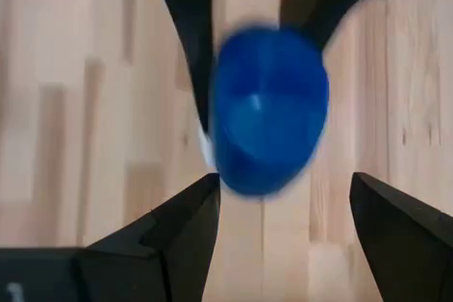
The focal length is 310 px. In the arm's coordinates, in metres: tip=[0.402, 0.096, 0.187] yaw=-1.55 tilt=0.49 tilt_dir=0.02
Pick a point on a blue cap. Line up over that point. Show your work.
Blue cap: at (268, 108)
Spot straight below the gripper: (270, 178)
Error right in the image ≈ -0.007 m
Error up in the image ≈ 0.025 m
Image right, in the arm's axes = (cos(yaw), sin(yaw)) = (cos(-1.55), sin(-1.55)) = (0.021, -1.000)
Image up, in the arm's axes = (-sin(yaw), cos(yaw)) = (1.000, 0.021)
Move = error right · image right + error up · image up = -0.007 · (0.021, -1.000) + 0.025 · (1.000, 0.021) = (0.025, 0.008) m
New position = tip + move = (0.402, 0.096) + (0.025, 0.008) = (0.427, 0.104) m
Distance to move = √(0.025² + 0.008²) = 0.026 m
Lined up already (within 0.02 m)? 0.026 ≥ 0.02, so no
